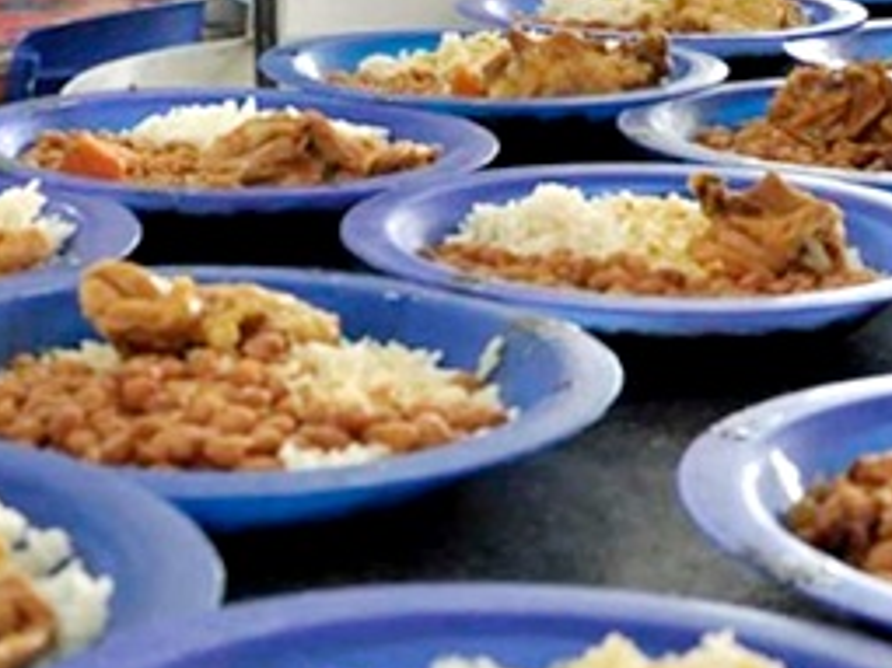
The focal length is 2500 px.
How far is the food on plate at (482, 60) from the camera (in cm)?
235.9
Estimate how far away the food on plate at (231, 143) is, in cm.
201.0
